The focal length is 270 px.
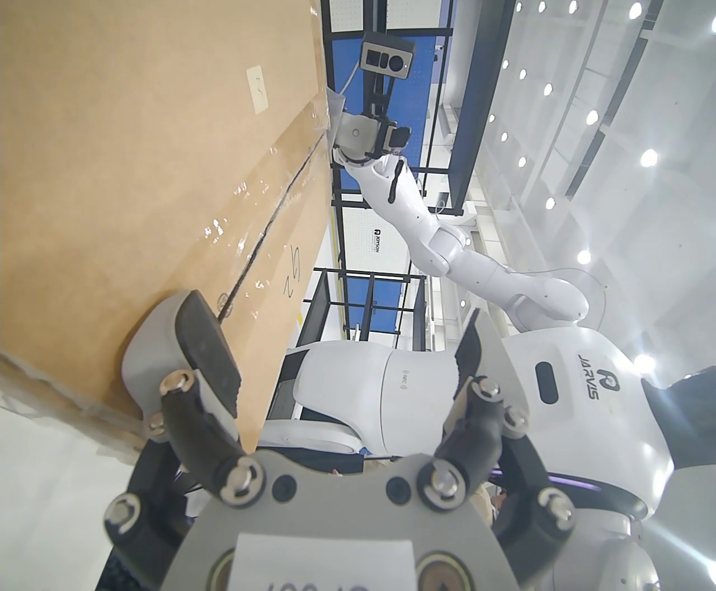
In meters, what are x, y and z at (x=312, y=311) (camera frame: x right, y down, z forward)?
(-0.182, 0.067, 1.646)

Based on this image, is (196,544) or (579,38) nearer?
(196,544)

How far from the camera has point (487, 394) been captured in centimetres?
7.6

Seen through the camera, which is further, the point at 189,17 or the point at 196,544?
the point at 189,17

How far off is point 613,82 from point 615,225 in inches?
78.71

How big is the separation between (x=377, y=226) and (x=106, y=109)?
3.51m

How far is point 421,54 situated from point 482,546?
3131mm

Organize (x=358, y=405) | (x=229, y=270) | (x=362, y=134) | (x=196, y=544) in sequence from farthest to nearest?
(x=358, y=405), (x=362, y=134), (x=229, y=270), (x=196, y=544)

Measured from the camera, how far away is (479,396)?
7.5 centimetres

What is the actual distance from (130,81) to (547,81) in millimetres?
6464

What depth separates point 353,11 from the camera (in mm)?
2075

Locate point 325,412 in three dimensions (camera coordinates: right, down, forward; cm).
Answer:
(-3.4, 22.4, 53.3)

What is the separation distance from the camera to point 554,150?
4232mm

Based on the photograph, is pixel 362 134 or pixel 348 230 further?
pixel 348 230

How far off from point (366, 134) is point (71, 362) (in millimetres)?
371

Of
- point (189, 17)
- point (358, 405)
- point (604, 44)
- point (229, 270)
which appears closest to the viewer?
point (189, 17)

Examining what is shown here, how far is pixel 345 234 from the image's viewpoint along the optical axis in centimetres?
359.6

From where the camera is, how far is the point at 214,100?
0.11 m

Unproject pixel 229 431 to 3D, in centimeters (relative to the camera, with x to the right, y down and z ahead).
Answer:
(-3.3, 3.8, 7.6)

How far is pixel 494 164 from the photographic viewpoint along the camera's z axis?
207.37 inches

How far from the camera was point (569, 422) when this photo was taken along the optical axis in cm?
34.7

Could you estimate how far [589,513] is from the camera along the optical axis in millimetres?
325

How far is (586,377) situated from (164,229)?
515 millimetres
